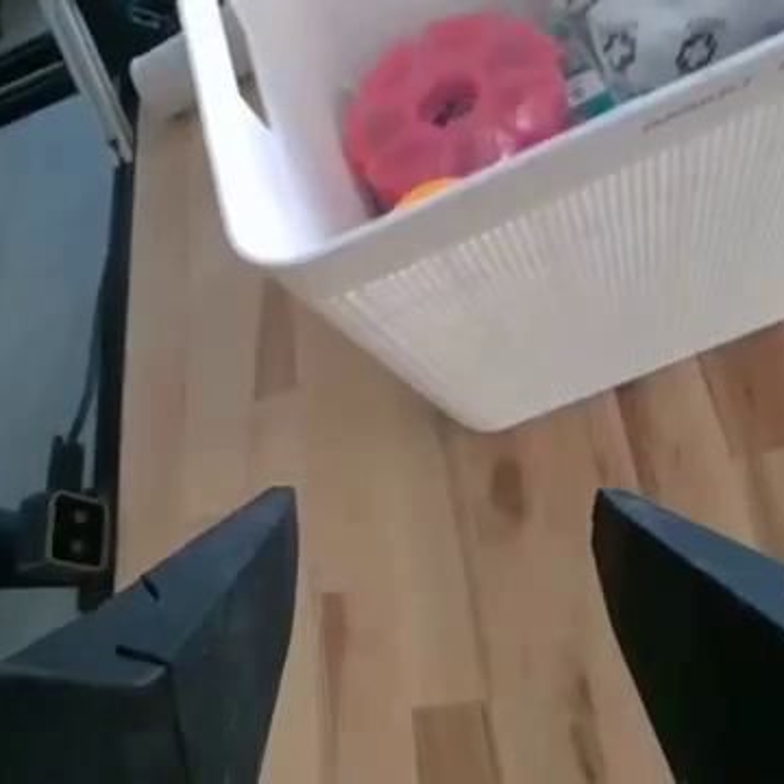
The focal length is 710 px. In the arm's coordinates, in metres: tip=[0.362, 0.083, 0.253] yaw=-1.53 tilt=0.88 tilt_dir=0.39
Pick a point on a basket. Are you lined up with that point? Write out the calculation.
Basket: at (660, 199)
Spot straight below the gripper: (629, 661)
Error right in the image: about 0.043 m
Error up in the image: about 0.117 m
Image right, in the arm's axes = (cos(yaw), sin(yaw)) = (cos(-1.53), sin(-1.53)) = (0.041, -0.999)
Image up, in the arm's axes = (-sin(yaw), cos(yaw)) = (0.999, 0.041)
Move = error right * image right + error up * image up = 0.043 * (0.041, -0.999) + 0.117 * (0.999, 0.041) = (0.119, -0.038) m
Goal = tip + move = (0.362, 0.083) + (0.119, -0.038) = (0.481, 0.045) m
Distance to move = sqrt(0.119^2 + (-0.038)^2) = 0.125 m
Lined up (within 0.02 m)? 0.125 >= 0.02, so no
